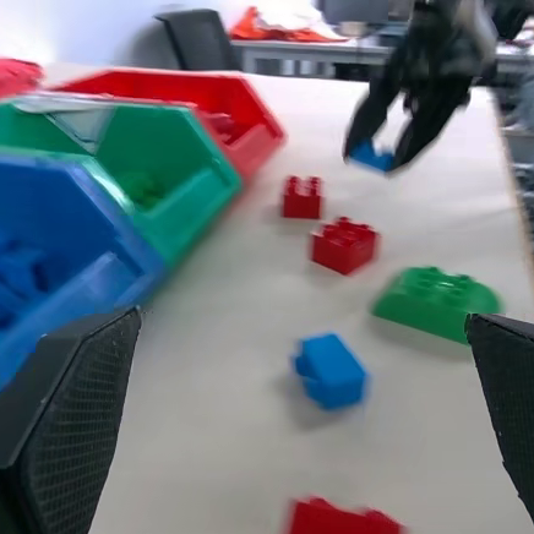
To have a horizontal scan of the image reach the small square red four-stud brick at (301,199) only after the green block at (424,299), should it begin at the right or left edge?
Right.
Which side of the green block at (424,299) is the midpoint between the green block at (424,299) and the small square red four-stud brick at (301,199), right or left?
Left.
